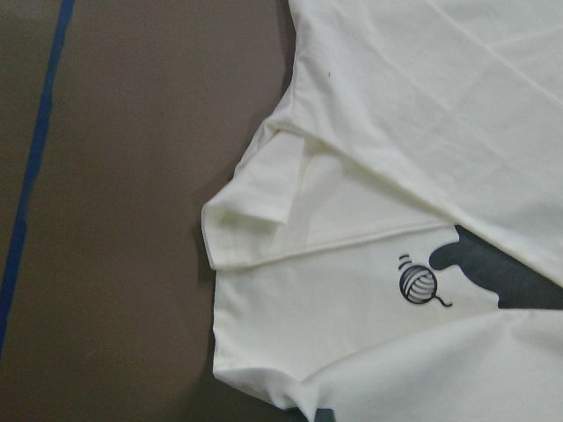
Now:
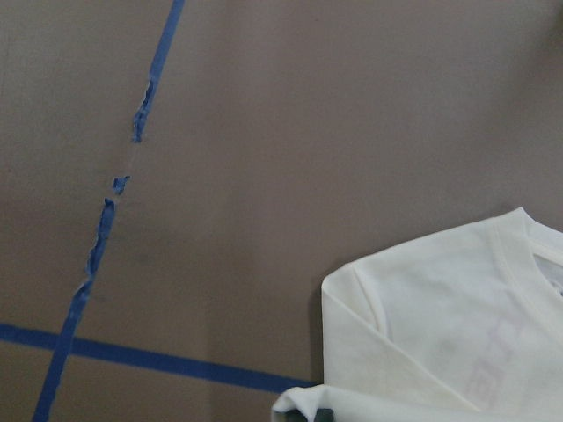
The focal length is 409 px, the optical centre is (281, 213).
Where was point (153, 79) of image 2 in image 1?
out of view
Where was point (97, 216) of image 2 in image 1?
out of view
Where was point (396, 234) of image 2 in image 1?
out of view
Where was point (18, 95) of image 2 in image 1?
out of view
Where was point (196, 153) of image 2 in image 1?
out of view
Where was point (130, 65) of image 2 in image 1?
out of view
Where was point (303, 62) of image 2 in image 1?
out of view
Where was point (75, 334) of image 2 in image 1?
out of view
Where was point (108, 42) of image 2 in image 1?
out of view
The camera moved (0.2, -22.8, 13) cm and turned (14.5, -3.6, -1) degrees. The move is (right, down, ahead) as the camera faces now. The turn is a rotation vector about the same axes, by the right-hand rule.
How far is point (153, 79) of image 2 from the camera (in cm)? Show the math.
Match in image 1: out of view, so can't triangulate
Depth ≈ 32.4 cm
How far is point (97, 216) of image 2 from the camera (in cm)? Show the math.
Match in image 1: out of view, so can't triangulate
Depth ≈ 28.5 cm
